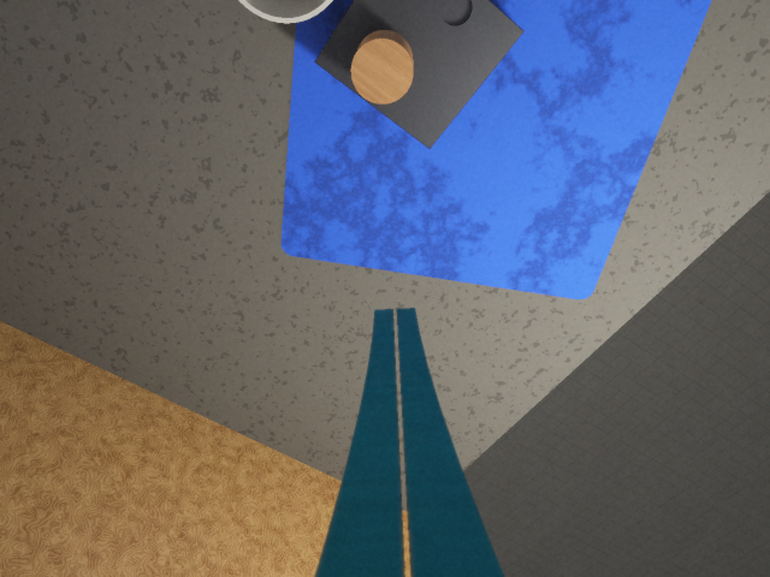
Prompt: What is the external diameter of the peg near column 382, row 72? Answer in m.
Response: 0.042

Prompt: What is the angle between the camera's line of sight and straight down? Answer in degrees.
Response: 31

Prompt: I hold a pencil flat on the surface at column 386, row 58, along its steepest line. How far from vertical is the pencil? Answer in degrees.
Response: 90

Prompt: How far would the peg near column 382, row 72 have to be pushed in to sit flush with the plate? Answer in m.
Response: 0.044

